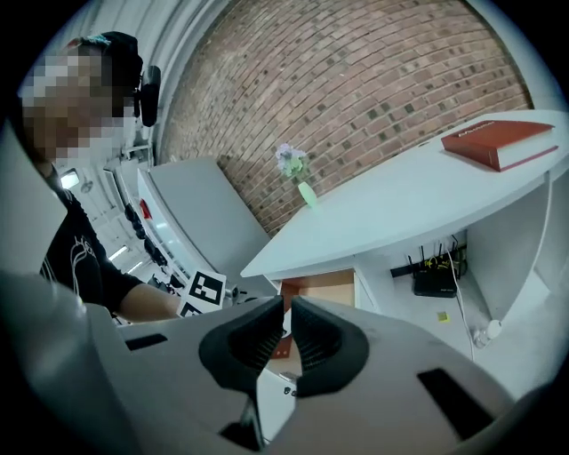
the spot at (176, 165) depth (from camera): 73 centimeters
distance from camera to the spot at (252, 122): 77 centimeters
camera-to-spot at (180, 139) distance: 114 centimeters
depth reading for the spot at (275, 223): 113 centimeters
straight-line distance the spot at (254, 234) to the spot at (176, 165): 77 centimeters
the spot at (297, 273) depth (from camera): 41 centimeters
